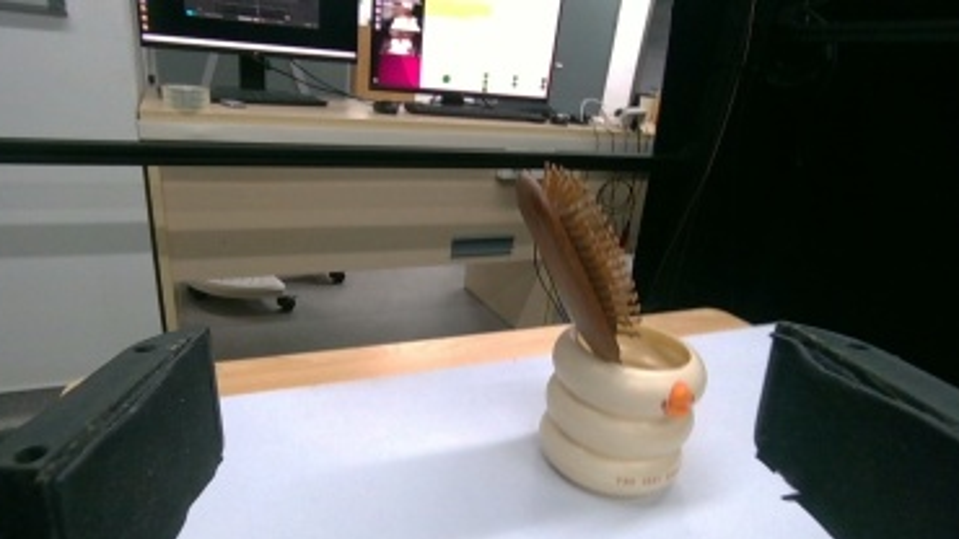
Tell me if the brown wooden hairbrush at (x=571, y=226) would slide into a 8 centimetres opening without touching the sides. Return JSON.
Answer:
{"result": true}
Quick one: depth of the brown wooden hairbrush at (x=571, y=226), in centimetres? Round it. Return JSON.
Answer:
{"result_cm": 32}
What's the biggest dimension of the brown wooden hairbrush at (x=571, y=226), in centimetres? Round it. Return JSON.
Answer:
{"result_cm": 11}
